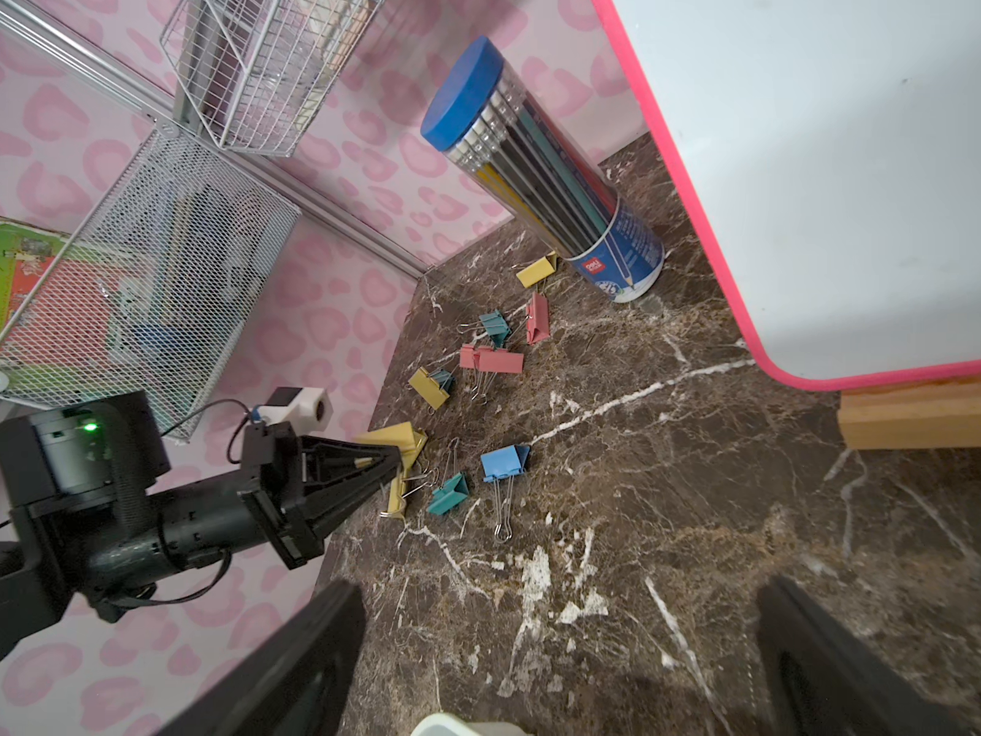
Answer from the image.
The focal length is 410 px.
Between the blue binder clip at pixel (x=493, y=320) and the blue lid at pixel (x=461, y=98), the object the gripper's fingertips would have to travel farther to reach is the blue binder clip.
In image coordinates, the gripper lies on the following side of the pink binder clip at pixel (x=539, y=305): right.
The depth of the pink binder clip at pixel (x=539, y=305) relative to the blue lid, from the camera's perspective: farther.
